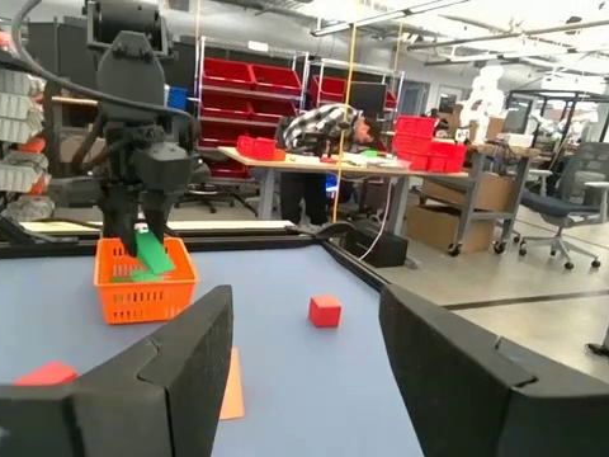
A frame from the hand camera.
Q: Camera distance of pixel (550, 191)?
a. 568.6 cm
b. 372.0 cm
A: b
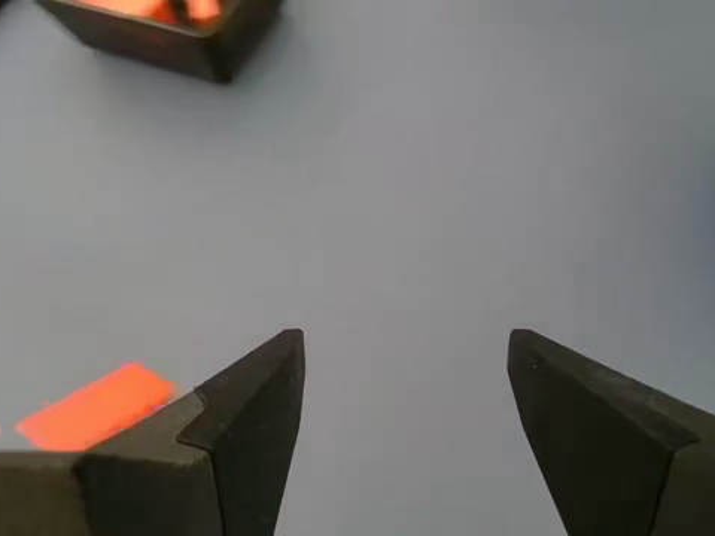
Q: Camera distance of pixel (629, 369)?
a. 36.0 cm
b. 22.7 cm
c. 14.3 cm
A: b
